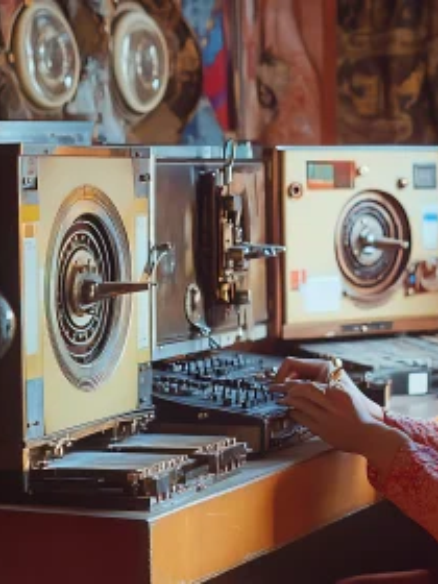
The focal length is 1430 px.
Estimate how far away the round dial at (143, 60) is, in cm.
352.7
